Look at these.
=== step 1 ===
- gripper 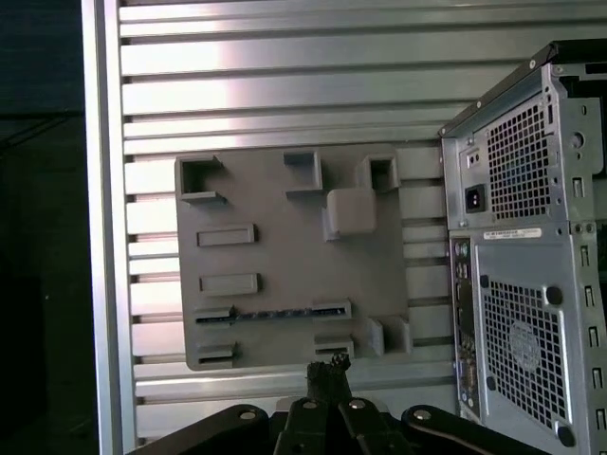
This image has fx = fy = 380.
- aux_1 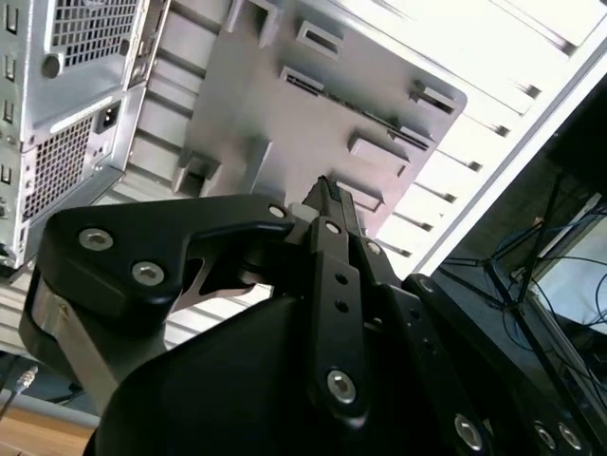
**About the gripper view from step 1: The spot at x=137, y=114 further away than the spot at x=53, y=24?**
No

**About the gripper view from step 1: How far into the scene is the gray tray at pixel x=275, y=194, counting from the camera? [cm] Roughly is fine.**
36

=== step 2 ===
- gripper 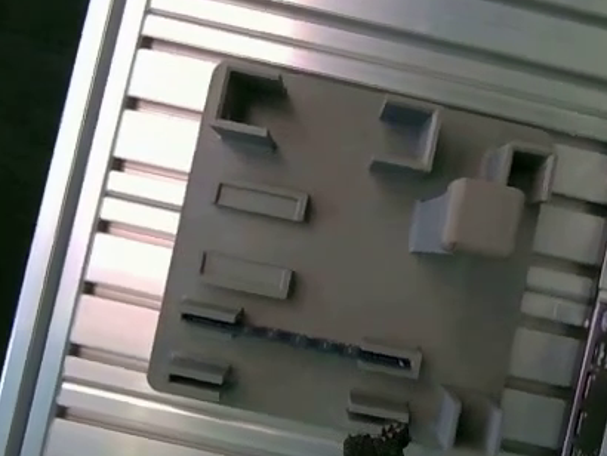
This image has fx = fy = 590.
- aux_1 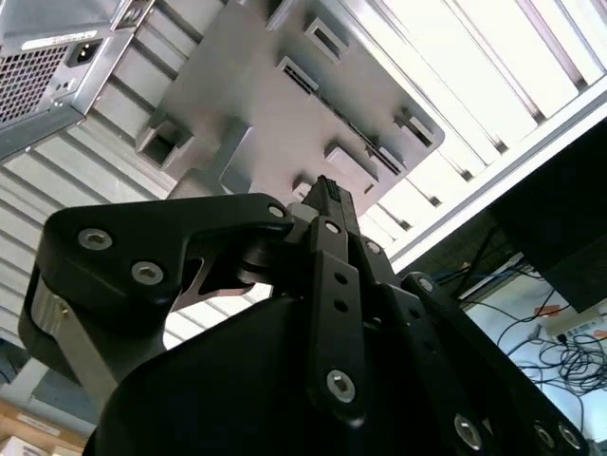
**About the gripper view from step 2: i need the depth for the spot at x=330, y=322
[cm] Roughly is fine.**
36

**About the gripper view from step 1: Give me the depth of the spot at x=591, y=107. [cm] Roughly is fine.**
21

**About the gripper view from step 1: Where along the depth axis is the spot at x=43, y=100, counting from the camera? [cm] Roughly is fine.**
118

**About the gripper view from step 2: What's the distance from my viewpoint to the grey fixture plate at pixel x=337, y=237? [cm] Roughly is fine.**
36

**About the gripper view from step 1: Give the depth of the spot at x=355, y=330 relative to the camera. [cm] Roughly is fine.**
36

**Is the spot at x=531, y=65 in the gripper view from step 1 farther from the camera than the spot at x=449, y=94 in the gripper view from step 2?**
No

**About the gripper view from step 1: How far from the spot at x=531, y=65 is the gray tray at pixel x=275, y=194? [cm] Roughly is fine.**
22

